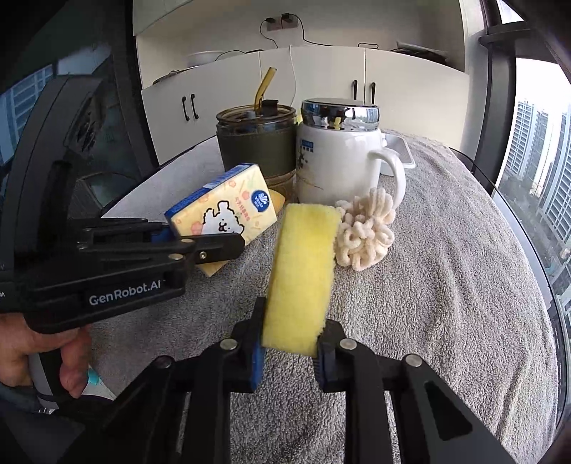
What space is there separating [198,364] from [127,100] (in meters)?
1.390

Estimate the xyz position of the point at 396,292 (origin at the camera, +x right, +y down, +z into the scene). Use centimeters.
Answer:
(8.7, 3.6, 15.4)

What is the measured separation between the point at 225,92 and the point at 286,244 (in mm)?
931

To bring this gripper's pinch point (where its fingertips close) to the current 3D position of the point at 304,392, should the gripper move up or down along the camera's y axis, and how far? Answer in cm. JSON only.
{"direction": "down", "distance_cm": 4.9}

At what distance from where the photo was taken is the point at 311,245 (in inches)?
3.55

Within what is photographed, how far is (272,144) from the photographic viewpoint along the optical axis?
189mm

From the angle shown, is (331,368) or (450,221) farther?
(450,221)

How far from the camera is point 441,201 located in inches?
9.84

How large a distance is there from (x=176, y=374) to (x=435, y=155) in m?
0.578

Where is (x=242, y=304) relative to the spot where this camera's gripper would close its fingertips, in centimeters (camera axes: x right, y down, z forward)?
(-3.3, 0.6, 2.8)

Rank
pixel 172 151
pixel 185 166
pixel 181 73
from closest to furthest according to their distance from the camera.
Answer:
pixel 185 166, pixel 181 73, pixel 172 151

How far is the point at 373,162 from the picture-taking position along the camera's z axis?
173mm

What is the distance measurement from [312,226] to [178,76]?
3.649 ft

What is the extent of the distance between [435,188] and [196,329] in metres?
0.359

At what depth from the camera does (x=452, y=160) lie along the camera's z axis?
37.7 cm

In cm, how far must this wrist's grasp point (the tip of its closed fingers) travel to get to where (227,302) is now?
5.4

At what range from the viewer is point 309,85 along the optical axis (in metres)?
0.613

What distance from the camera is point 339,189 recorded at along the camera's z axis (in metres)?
0.188

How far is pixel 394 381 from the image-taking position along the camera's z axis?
6.1 centimetres

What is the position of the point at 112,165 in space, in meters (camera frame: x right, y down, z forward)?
(-1.266, -0.597, 1.135)

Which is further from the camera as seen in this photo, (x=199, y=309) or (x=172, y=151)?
(x=172, y=151)

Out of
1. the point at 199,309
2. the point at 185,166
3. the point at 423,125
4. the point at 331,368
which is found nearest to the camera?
the point at 331,368

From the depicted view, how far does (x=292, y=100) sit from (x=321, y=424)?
33.97 inches

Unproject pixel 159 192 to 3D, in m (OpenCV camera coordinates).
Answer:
(-0.212, -0.092, 0.315)

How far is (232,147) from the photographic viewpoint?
0.195 meters

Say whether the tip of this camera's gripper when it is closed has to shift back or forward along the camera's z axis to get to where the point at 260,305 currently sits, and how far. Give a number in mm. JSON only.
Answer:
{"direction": "back", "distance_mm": 30}

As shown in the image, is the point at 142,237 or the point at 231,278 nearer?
the point at 142,237
